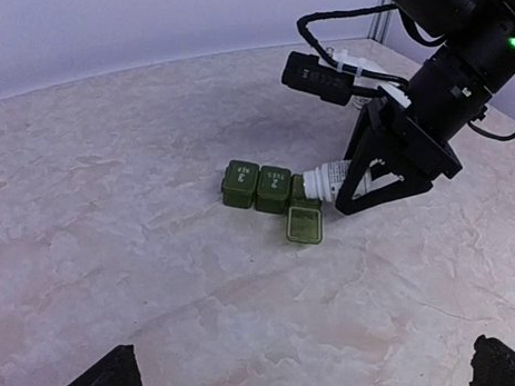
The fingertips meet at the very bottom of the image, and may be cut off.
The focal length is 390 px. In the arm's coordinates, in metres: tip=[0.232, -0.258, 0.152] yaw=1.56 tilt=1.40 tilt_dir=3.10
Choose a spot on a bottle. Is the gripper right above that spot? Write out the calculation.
Bottle: at (324, 181)
Going straight down, the gripper lands: below the image
Error right in the image: about 0.037 m
Error up in the image: about 0.218 m
Image right, in the arm's axes = (cos(yaw), sin(yaw)) = (cos(1.56), sin(1.56)) = (0.011, 1.000)
Image up, in the arm's axes = (-sin(yaw), cos(yaw)) = (-1.000, 0.011)
Move = error right * image right + error up * image up = 0.037 * (0.011, 1.000) + 0.218 * (-1.000, 0.011) = (-0.218, 0.039) m
New position = tip + move = (0.232, -0.258) + (-0.218, 0.039) = (0.014, -0.219) m
Distance to move = sqrt((-0.218)^2 + 0.039^2) = 0.221 m
Lined up (within 0.02 m)? 0.221 >= 0.02, so no
